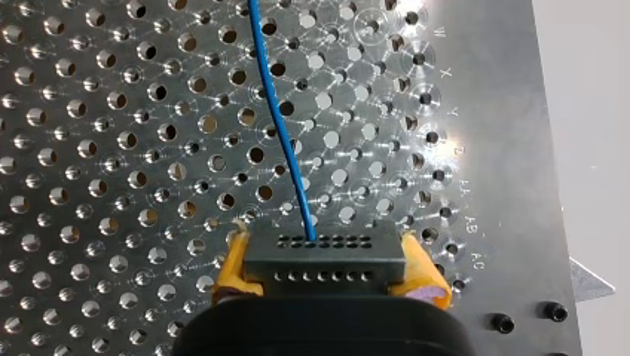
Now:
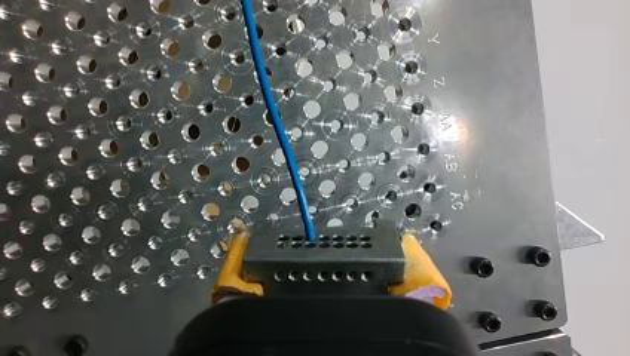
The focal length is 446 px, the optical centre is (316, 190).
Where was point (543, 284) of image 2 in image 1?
[560, 338]
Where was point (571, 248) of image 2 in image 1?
[585, 300]
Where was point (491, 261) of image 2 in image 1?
[511, 318]
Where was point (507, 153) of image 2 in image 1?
[523, 215]
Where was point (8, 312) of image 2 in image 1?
out of view
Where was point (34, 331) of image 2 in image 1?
out of view
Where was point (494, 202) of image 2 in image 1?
[512, 261]
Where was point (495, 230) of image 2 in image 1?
[514, 288]
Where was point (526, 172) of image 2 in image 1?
[542, 233]
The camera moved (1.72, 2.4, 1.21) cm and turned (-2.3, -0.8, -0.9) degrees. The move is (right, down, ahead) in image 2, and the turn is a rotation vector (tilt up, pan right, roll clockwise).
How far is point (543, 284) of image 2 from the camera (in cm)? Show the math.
Match in image 1: (560, 338)
Lens distortion: small
Corrected for the turn = (560, 338) rotated by (2.3, 0.8, 0.9) degrees = (563, 323)
Shift in y = 323 - 284 = 39 px
Pixels from centre = 323 - 190 = 133 px
Depth = (focal length * move down - pixels from centre * move ahead) / shift = (446 * 2.4 - 133 * 1.21) / 39 = (1070.4 - 160.93) / 39 = 909.47 / 39 = 23.3 cm
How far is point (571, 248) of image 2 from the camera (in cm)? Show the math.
Match in image 1: (585, 300)
Lens distortion: small
Corrected for the turn = (585, 300) rotated by (2.3, 0.8, 0.9) degrees = (589, 286)
Shift in y = 286 - 248 = 38 px
Pixels from centre = 286 - 190 = 96 px
Depth = (focal length * move down - pixels from centre * move ahead) / shift = (446 * 2.4 - 96 * 1.21) / 38 = (1070.4 - 116.16) / 38 = 954.24 / 38 = 25.1 cm
